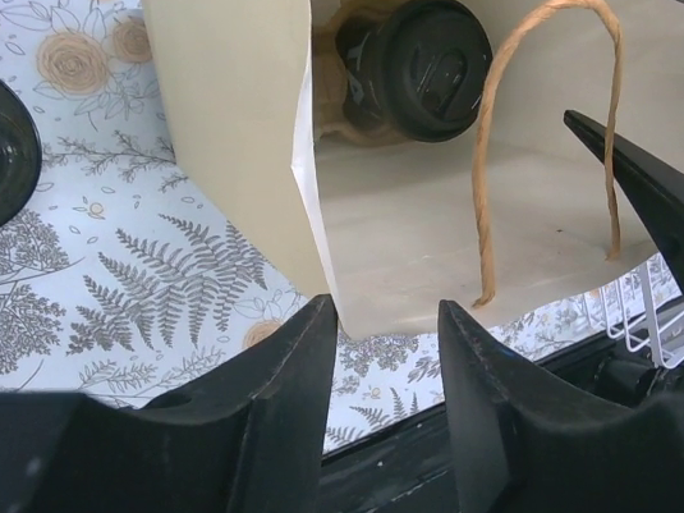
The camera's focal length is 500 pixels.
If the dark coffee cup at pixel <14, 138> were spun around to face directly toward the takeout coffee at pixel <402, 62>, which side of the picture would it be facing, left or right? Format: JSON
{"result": "right"}
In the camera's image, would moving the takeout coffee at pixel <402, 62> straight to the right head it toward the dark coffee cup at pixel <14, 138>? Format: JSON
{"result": "no"}
